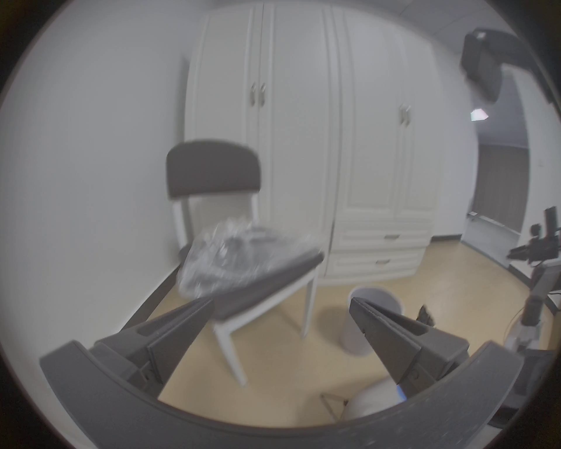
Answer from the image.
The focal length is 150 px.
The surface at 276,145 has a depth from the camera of 66.4cm.
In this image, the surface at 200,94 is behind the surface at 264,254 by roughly 20.6cm.
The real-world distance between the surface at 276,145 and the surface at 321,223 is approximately 45.4cm.
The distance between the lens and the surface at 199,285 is 26.0cm.
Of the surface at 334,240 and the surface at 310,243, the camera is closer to the surface at 310,243.
